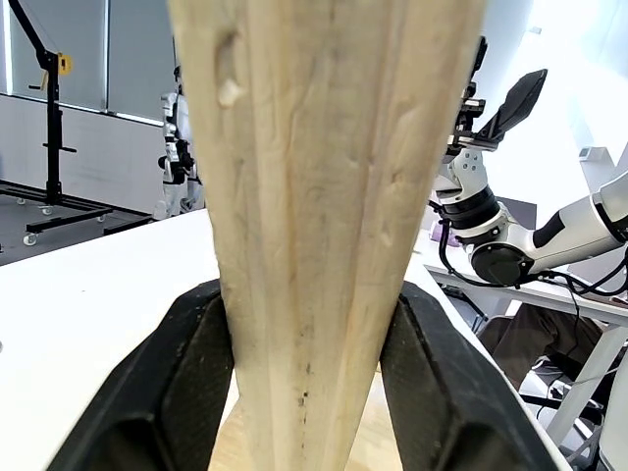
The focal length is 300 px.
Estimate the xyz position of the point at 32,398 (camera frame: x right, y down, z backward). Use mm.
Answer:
(-226, 114, -236)

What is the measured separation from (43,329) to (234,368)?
35.0 centimetres

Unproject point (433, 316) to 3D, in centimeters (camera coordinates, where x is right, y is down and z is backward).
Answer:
(2.7, 1.3, -6.7)

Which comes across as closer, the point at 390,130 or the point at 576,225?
the point at 390,130

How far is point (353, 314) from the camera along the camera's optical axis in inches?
2.68

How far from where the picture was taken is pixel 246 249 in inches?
2.39

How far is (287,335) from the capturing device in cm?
7.1

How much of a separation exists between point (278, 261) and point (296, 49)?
1.41 inches

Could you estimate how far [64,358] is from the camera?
283 mm

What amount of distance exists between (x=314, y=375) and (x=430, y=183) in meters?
0.06

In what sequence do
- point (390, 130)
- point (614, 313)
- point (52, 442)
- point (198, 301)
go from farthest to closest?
1. point (614, 313)
2. point (52, 442)
3. point (198, 301)
4. point (390, 130)

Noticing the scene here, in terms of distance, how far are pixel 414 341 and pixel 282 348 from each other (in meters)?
0.03

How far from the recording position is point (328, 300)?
66mm

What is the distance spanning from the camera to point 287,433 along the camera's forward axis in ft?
0.31

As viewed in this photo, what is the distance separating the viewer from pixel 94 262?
1.548 ft

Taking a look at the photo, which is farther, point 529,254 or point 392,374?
point 529,254

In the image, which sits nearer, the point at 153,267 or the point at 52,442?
the point at 52,442

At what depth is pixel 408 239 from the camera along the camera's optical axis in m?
0.06

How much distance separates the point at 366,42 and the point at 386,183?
0.070ft

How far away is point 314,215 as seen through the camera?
0.06 meters

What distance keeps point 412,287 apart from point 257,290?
0.139 ft

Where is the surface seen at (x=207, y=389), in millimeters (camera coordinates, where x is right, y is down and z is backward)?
(-24, 29, -66)

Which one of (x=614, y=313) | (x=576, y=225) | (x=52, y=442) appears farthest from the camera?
(x=614, y=313)
